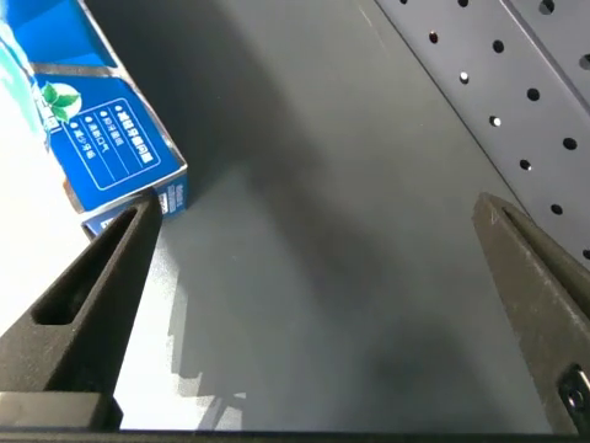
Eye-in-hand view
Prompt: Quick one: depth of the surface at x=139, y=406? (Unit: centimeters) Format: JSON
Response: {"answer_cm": 14.7}

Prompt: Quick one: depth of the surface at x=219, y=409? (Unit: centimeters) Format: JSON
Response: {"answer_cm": 15.4}

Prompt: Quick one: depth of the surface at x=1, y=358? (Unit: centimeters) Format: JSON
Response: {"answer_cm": 7.2}

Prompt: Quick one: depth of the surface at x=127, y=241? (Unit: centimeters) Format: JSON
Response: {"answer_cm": 10.3}

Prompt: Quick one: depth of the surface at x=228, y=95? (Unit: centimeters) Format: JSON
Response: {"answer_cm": 18.7}

